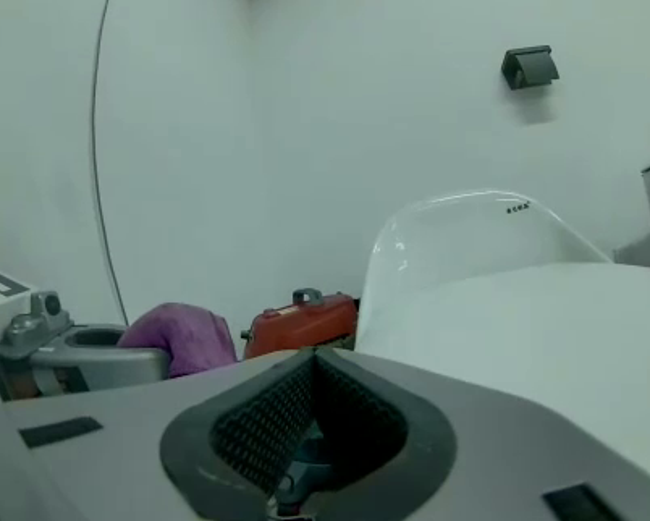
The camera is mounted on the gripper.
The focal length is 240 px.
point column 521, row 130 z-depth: 0.629 m
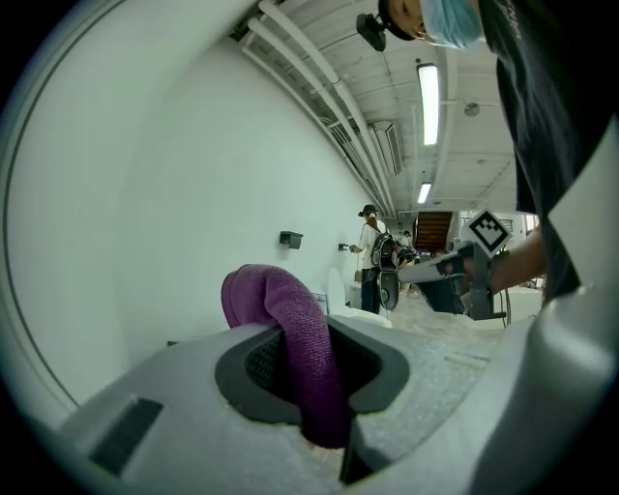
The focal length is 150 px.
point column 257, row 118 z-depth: 0.879 m
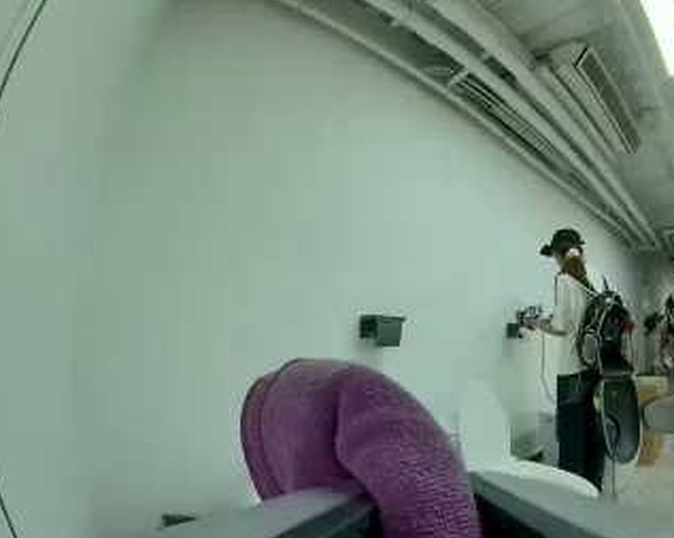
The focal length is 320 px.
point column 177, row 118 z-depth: 1.166 m
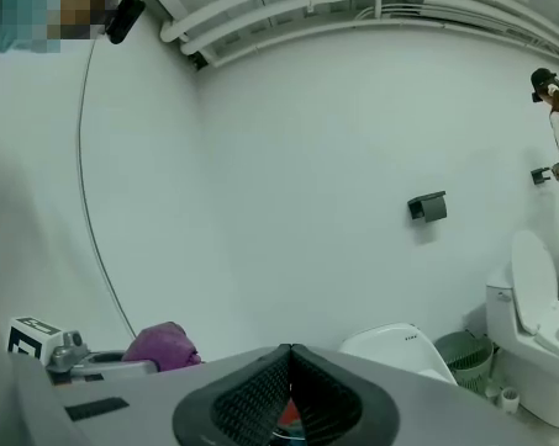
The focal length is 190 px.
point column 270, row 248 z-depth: 1.023 m
